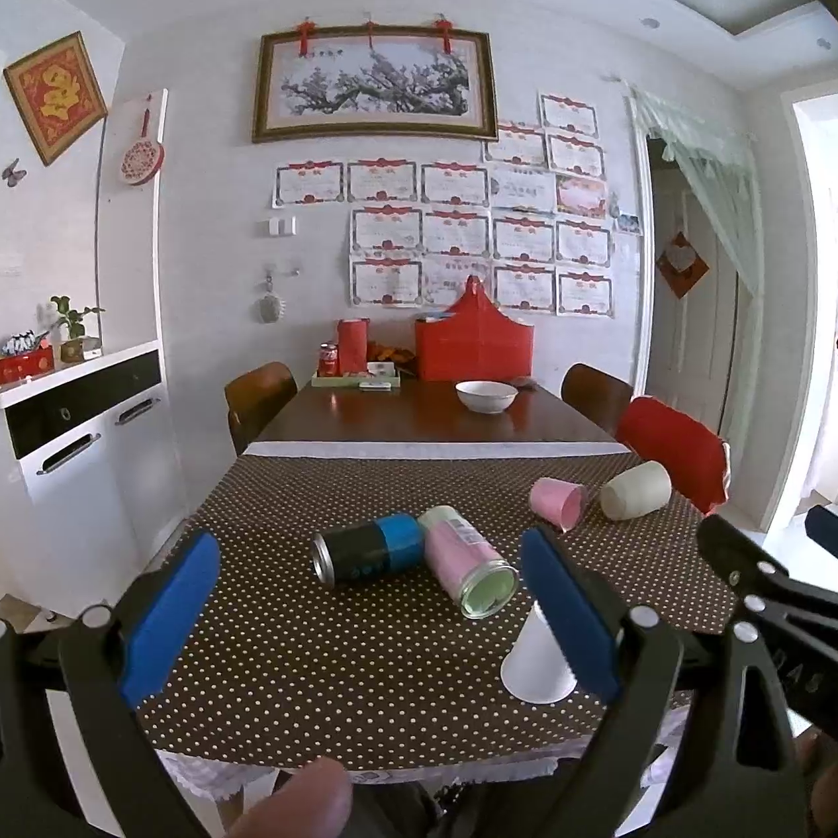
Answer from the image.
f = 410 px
* **the pink can at (467, 566) width:** 7 centimeters.
* **larger camera distance the white cabinet at (73, 453) or the pink can at (467, 566):** The white cabinet.
